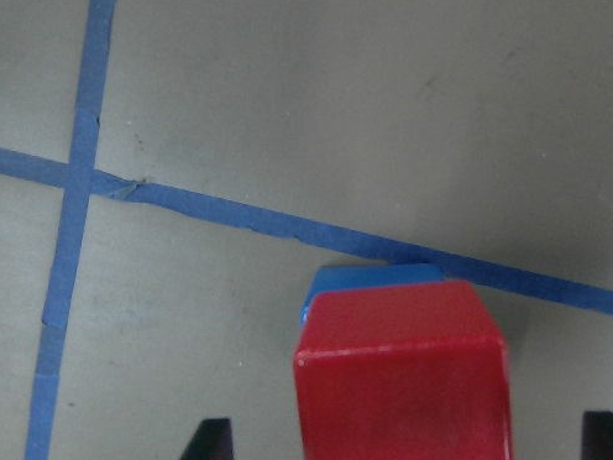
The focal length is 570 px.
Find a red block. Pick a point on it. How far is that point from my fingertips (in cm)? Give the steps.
Where the fingertips would meet: pixel (403, 427), depth ≈ 16.0 cm
Red block: pixel (402, 407), depth ≈ 13.3 cm
Ahead = object depth - fingertip depth = 13.3 - 16.0 = -2.7 cm
Right of the fingertips ≈ -0.2 cm
Down from the fingertips ≈ -1.4 cm
Total distance = sqrt(ahead^2 + right^2 + down^2) = sqrt((-2.7)^2 + (-0.2)^2 + (-1.4)^2) = 3.0 cm
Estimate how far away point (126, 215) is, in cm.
22.5
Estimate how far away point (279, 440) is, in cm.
24.1
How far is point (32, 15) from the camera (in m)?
0.213
